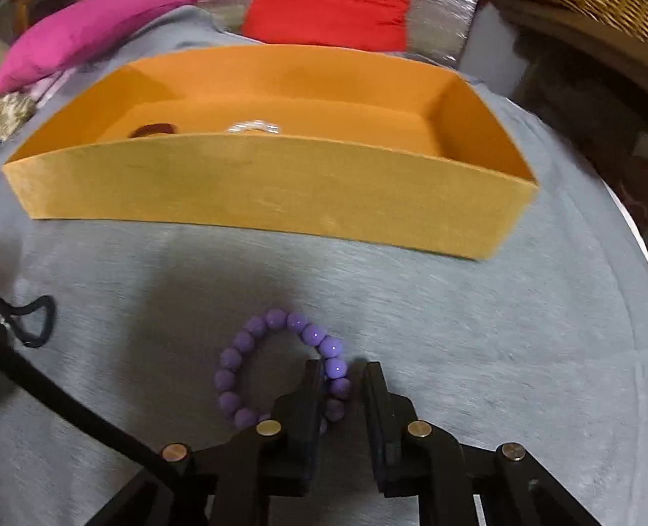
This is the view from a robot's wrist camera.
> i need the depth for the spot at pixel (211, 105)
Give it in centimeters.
around 27.8 centimeters
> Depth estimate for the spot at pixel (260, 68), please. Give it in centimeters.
around 26.4 centimeters
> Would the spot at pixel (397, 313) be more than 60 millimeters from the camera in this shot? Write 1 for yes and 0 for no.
1
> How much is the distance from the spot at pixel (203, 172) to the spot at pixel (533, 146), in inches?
around 14.2 inches
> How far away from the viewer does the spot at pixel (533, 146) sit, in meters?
around 0.292 meters
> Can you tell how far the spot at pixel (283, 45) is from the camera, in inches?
around 9.6 inches
